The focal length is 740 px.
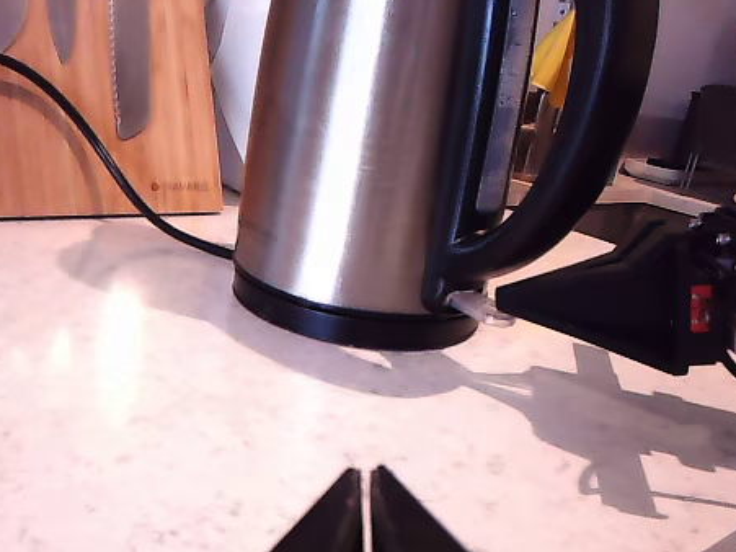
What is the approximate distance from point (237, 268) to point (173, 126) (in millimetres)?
223

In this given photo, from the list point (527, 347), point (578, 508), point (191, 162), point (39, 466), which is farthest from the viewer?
point (191, 162)

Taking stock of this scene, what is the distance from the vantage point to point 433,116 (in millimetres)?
358

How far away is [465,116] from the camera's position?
35.5 centimetres

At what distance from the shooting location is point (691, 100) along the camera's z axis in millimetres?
1273

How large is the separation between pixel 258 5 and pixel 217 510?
489 mm

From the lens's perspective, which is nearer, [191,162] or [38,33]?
[38,33]

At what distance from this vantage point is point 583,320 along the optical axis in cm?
34.4

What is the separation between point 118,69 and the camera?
56.9 centimetres

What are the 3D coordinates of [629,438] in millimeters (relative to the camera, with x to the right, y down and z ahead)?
(120, 75, 339)

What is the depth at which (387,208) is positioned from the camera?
369 mm

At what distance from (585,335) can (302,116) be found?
0.568 ft

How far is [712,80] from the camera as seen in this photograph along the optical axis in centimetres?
142.4

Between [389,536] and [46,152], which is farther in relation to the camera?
[46,152]

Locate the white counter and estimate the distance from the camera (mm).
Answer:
[4, 418], 266 mm

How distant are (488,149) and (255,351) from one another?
150 millimetres

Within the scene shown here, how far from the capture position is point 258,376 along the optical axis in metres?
0.34

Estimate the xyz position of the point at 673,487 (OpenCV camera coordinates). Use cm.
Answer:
(12.5, 8.7, 30.1)
